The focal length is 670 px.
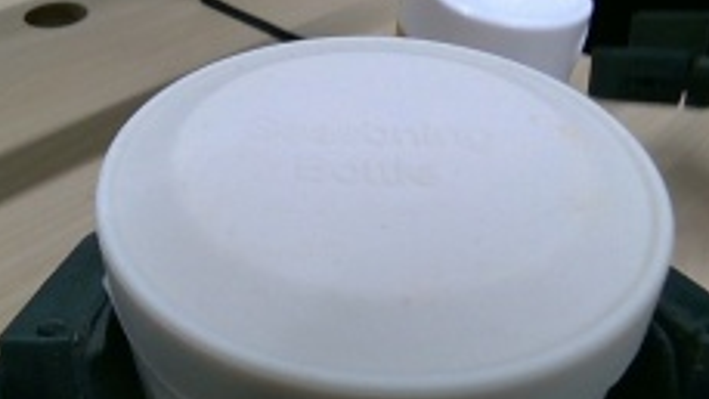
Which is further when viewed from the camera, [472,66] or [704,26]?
[704,26]

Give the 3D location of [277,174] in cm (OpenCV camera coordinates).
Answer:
(-0.8, -0.3, 7.2)

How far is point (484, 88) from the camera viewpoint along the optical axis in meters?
0.088

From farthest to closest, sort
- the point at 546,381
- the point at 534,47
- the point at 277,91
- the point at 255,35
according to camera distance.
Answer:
the point at 255,35, the point at 534,47, the point at 277,91, the point at 546,381

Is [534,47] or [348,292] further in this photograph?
[534,47]

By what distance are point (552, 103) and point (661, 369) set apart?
3.4 centimetres

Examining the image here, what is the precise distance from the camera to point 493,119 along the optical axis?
0.082 meters

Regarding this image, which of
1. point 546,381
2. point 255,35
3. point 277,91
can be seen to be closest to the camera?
point 546,381

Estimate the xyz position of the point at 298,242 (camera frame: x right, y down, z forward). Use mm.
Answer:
(-5, 4, 65)

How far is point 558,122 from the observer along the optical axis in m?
0.083

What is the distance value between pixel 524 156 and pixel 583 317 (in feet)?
0.073

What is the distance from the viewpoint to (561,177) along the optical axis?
75 millimetres

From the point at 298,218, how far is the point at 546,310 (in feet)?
0.082

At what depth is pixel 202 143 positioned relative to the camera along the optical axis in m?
0.075

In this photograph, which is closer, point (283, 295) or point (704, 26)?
point (283, 295)

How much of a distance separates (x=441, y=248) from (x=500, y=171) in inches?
0.57

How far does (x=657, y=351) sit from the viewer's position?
7.8cm

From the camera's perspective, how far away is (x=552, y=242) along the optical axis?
0.067 meters

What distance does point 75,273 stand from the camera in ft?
0.274

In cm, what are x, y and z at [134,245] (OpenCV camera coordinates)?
(-2.1, 0.4, 6.3)

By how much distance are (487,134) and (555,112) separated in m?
0.010

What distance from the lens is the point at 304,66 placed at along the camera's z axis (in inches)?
3.52

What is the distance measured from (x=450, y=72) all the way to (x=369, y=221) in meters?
0.031
